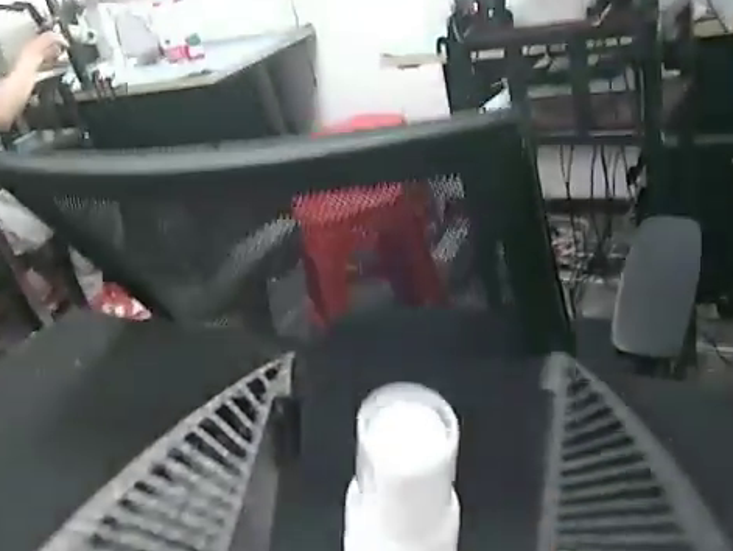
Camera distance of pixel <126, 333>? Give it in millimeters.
Approximately 655 millimeters.
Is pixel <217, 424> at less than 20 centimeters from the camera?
Yes.
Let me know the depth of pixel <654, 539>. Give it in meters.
About 0.085 meters.
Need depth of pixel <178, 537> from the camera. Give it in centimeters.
Around 8.8 centimeters.
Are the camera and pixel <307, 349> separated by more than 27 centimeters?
Yes.
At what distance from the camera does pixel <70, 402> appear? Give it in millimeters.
Roughly 588 millimeters.
